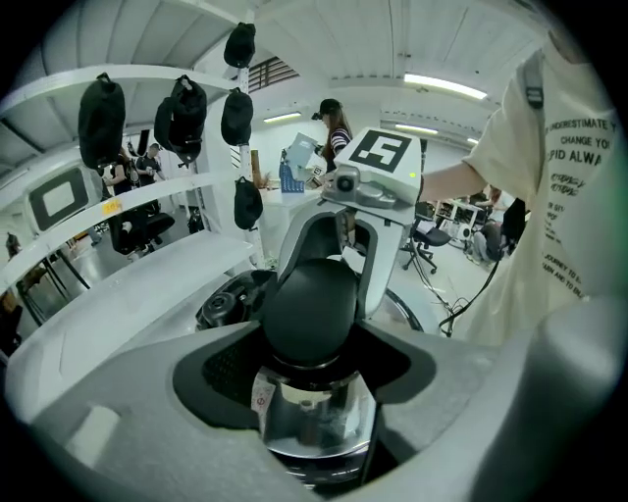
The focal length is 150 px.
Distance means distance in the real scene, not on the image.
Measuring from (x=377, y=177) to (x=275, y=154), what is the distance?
4980 millimetres

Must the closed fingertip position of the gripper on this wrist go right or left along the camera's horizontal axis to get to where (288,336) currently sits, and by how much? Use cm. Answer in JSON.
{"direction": "left", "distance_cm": 2.0}

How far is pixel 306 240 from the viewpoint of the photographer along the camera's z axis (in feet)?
0.50

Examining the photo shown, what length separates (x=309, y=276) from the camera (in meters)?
0.12

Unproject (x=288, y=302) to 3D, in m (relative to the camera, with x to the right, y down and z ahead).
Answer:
(-0.014, 0.036, 0.096)

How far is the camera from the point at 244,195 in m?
0.62

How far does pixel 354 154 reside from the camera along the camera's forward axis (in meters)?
0.14

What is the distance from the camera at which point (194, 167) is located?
84.3 centimetres

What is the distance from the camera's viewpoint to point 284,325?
0.273ft

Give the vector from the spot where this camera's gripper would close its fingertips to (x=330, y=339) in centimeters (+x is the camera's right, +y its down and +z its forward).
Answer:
(0.4, -0.2, -3.4)

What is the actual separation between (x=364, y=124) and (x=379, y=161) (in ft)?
14.75

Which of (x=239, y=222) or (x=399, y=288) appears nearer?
(x=399, y=288)

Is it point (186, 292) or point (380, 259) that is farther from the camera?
point (186, 292)

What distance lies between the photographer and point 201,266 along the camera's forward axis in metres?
0.65

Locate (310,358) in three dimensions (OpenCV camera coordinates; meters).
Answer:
(0.001, 0.059, 0.069)

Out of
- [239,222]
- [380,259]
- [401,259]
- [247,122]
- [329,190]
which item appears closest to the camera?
[380,259]

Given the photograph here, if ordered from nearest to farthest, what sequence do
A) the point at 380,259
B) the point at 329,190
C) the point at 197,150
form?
1. the point at 380,259
2. the point at 329,190
3. the point at 197,150

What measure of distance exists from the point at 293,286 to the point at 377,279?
0.213 feet

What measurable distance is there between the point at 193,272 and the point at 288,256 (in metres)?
0.72

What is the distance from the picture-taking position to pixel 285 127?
362.1 cm

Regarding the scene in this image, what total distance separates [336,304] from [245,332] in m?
0.06

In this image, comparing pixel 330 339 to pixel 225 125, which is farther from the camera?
pixel 225 125

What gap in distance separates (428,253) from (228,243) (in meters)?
2.30

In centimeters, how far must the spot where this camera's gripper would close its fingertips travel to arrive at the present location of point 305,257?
6.4

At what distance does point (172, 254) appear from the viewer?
72.4 cm

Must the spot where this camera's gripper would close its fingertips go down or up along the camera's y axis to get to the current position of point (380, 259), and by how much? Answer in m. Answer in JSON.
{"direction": "up", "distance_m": 0.045}

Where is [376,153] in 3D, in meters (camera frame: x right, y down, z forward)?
(0.067, -0.096, 0.127)
